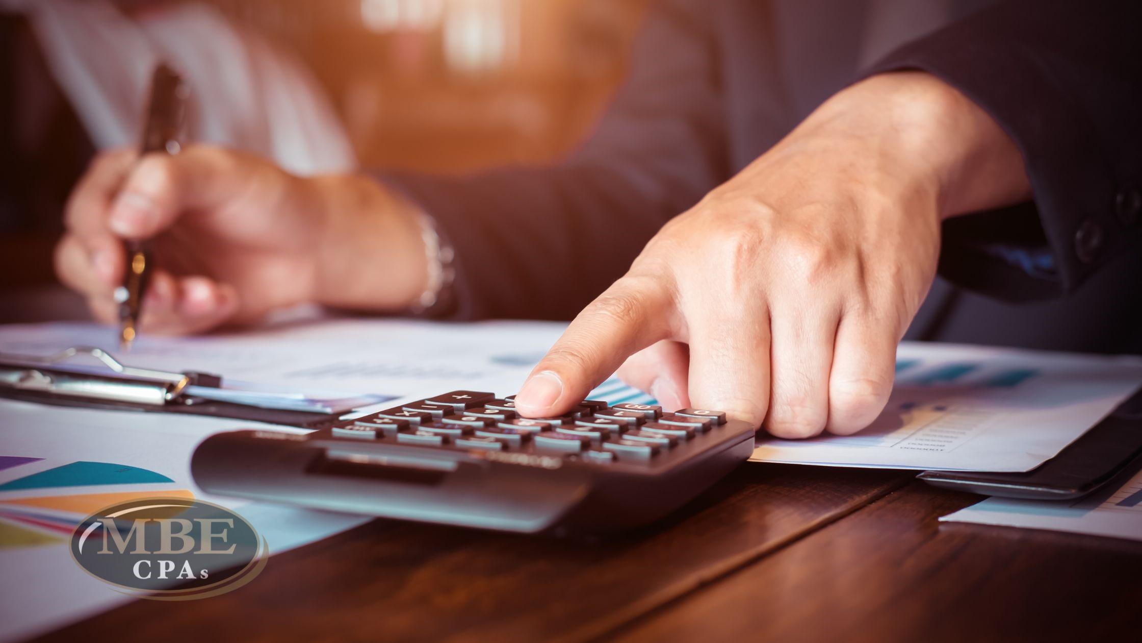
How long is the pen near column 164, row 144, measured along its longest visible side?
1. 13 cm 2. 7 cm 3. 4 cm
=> 1
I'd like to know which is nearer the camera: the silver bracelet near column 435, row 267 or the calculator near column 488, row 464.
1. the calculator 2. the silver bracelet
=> 1
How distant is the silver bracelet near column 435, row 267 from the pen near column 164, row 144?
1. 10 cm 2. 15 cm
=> 2
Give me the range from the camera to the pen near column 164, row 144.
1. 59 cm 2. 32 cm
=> 1
